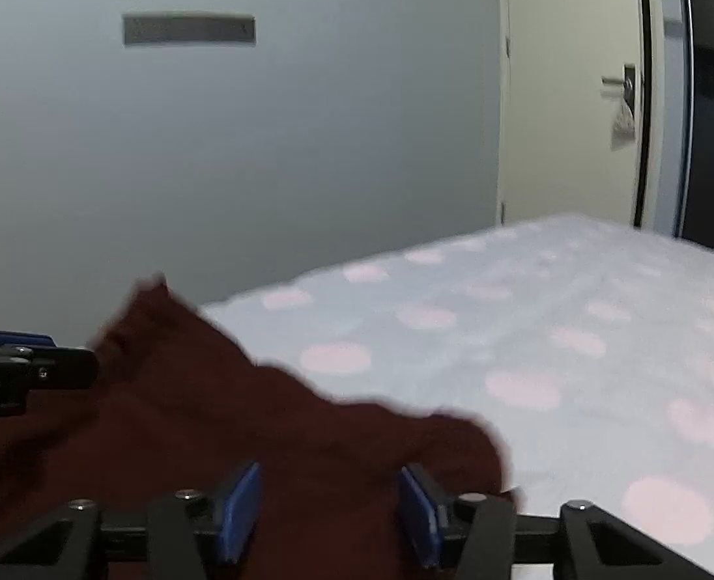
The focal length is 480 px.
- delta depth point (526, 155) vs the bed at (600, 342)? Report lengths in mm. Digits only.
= 1736
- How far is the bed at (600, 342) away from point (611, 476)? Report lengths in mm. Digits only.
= 251
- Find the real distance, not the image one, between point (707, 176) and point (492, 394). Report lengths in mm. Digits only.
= 2048
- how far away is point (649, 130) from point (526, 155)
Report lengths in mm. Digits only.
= 648
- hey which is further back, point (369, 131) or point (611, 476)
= point (369, 131)
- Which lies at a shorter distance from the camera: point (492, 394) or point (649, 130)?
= point (492, 394)
